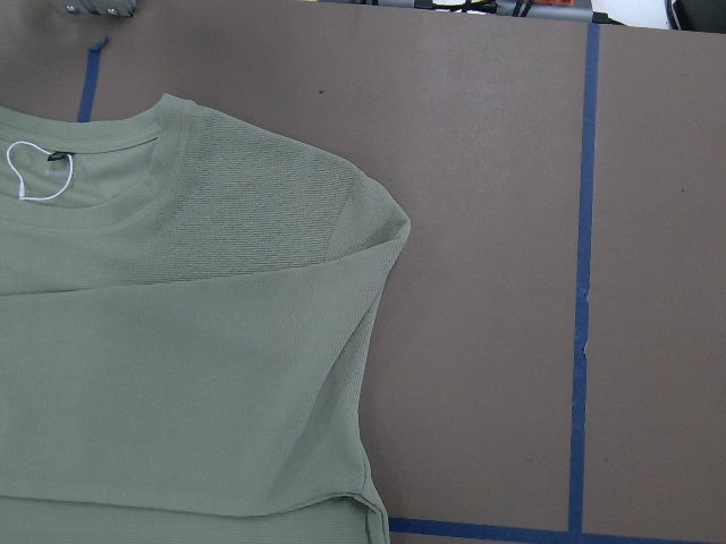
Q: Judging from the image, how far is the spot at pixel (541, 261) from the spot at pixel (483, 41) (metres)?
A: 0.19
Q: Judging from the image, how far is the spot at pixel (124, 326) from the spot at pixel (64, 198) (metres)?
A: 0.11
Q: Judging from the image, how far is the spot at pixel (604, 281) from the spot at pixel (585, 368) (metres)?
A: 0.07
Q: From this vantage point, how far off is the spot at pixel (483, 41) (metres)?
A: 0.43
